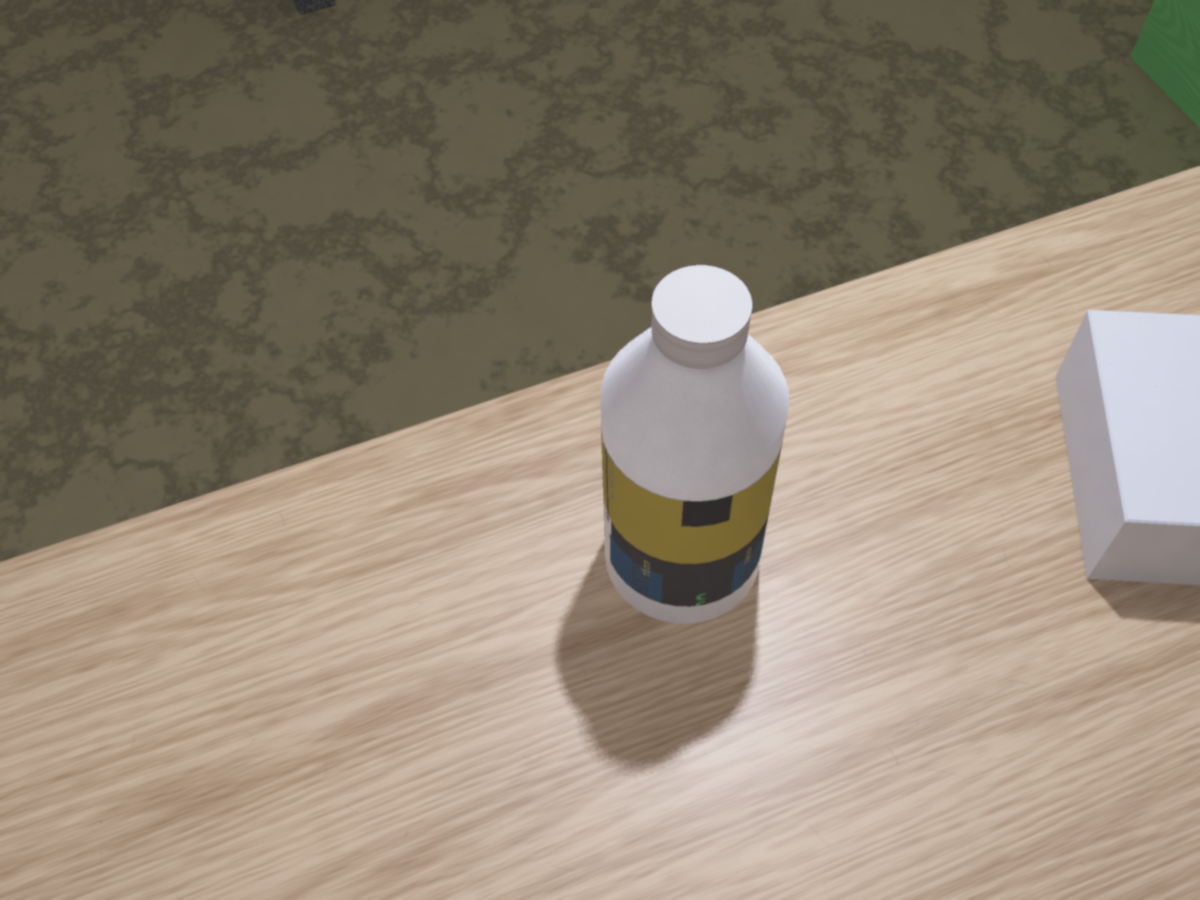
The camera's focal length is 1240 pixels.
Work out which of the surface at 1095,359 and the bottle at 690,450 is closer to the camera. bottle at 690,450
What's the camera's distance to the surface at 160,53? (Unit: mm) 1945
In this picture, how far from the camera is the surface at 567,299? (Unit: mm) 1656
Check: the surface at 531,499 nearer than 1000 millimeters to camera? yes
